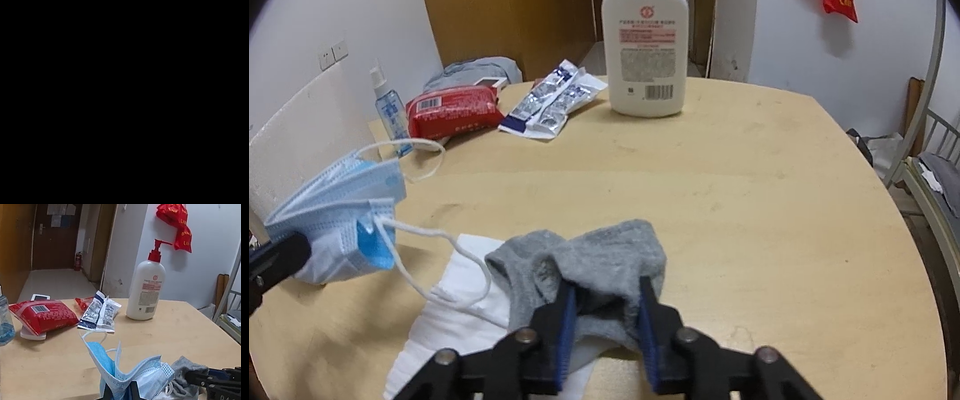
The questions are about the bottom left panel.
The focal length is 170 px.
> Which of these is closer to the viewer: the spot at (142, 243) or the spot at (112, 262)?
the spot at (142, 243)
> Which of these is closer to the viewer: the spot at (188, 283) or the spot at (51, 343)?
the spot at (51, 343)
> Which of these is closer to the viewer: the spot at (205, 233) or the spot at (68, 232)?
the spot at (205, 233)
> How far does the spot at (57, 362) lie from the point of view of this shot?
0.24 metres
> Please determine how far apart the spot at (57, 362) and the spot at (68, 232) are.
3.92 metres
